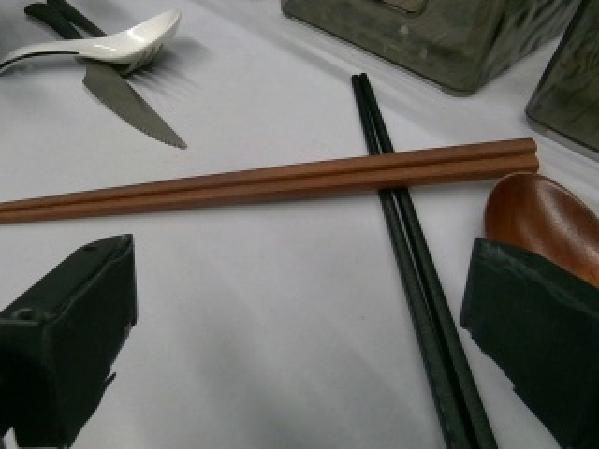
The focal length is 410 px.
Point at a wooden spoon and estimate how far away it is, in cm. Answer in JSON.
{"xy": [560, 232], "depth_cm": 13.2}
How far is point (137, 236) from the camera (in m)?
0.172
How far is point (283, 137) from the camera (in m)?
0.202
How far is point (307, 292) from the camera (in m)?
0.148
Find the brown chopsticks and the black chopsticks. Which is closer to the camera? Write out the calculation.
Brown chopsticks: pixel (255, 184), depth ≈ 17.6 cm
Black chopsticks: pixel (409, 253), depth ≈ 15.1 cm
Depths: 15.1 < 17.6
Closer to the camera: black chopsticks
